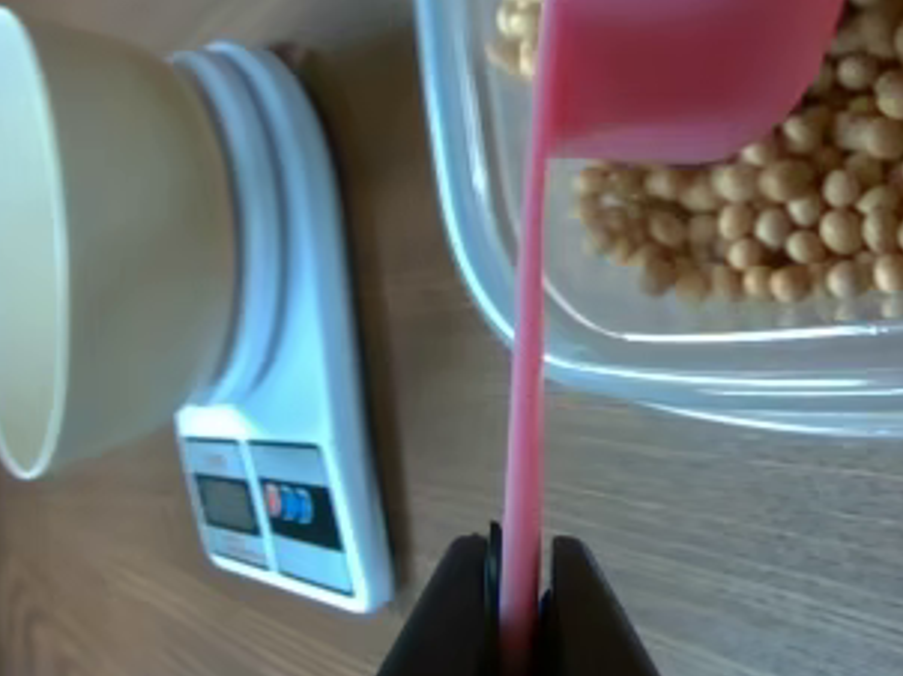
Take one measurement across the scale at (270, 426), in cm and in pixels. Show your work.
True span ≈ 21.2 cm
Edge pixels: (220, 44), (296, 593)
Span in the image = √((296 - 220)² + (593 - 44)²) = 554 px
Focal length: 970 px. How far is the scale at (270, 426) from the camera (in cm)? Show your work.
Distance = focal length × true span / span in the image = 970 × 21.2 / 554 = 37.1 cm
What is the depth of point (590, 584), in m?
0.08
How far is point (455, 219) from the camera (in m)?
0.17
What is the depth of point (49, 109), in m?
0.29
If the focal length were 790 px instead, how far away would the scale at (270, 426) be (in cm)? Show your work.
Distance = focal length × true span / span in the image = 790 × 21.2 / 554 = 30.2 cm
